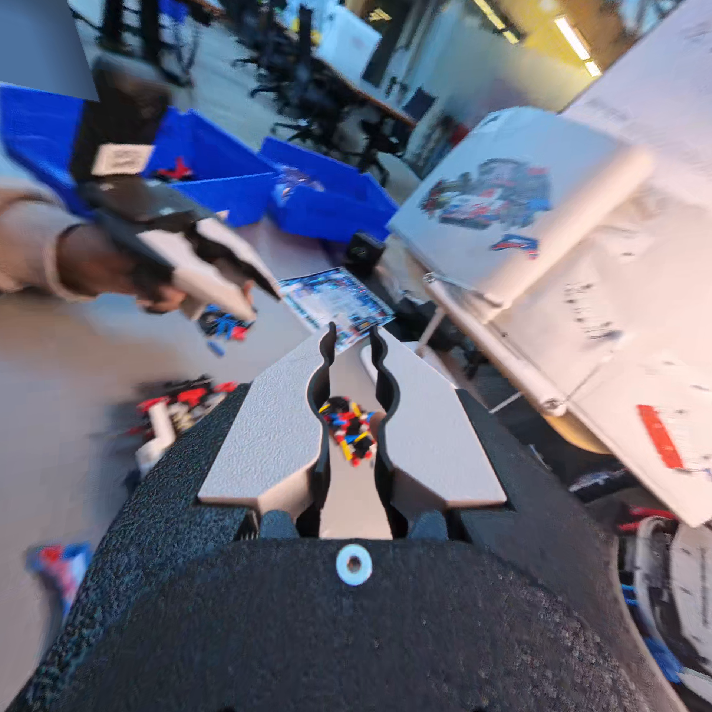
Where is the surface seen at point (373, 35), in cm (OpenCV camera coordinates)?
(20.3, -361.4, 336.7)

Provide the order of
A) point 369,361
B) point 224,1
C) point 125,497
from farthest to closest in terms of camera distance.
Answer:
point 224,1 → point 369,361 → point 125,497

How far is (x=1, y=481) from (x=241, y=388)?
26.3cm

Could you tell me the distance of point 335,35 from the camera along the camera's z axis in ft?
10.84

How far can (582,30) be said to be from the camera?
3.47 m

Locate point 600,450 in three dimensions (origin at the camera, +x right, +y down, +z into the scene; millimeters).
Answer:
(238, 92, 292)

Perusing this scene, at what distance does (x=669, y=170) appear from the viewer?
0.924 feet

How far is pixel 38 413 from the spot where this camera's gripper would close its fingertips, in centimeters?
28.9

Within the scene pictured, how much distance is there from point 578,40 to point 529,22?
0.75m

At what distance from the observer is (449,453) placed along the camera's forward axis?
0.240 ft

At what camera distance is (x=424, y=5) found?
4.67 metres

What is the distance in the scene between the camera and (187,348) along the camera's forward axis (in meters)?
0.35

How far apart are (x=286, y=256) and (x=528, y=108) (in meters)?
0.41

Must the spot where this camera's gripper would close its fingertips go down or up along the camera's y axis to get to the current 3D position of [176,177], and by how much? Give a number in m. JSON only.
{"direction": "up", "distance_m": 0.316}

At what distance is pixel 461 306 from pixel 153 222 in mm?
306

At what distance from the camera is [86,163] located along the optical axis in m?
0.23

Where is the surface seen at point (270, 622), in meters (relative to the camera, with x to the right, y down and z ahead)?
(-0.012, 0.039, 0.043)

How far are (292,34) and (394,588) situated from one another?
5.32 meters

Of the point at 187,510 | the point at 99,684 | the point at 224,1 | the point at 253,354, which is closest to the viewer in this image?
the point at 99,684

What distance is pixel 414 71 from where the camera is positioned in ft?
16.14

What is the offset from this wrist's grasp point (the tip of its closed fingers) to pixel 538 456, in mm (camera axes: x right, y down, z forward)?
(408, 240, 516)

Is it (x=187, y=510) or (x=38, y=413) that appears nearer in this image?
(x=187, y=510)

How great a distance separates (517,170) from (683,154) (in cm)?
13.9

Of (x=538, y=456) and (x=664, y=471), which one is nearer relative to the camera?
(x=664, y=471)

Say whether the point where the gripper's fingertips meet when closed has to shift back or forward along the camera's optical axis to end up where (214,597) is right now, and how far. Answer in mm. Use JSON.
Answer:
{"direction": "back", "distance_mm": 107}

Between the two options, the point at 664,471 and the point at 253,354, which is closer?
the point at 664,471

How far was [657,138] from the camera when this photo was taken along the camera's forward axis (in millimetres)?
290
